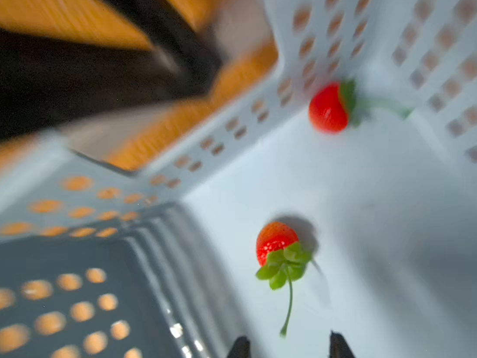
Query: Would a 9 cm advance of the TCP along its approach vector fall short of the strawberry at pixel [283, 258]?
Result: No.
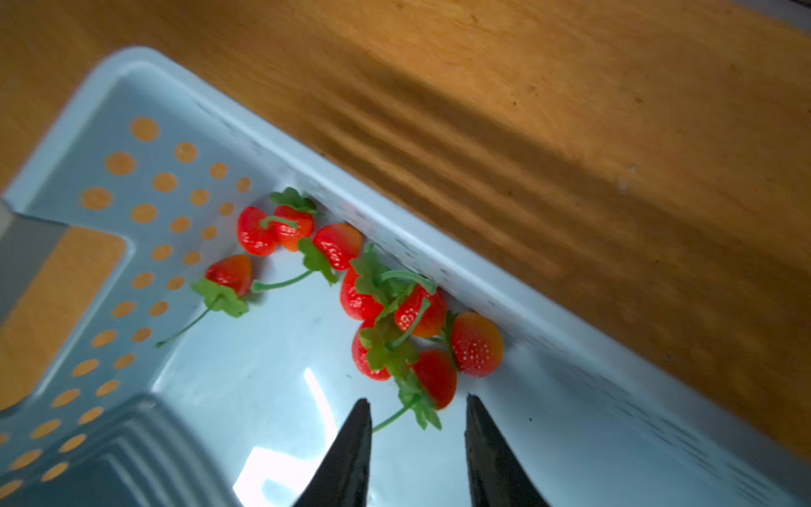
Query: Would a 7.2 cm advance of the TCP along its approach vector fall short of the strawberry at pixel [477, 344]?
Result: No.
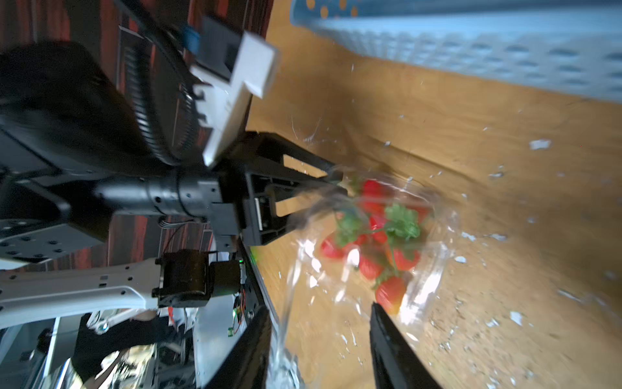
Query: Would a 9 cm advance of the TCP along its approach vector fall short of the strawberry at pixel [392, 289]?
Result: No.
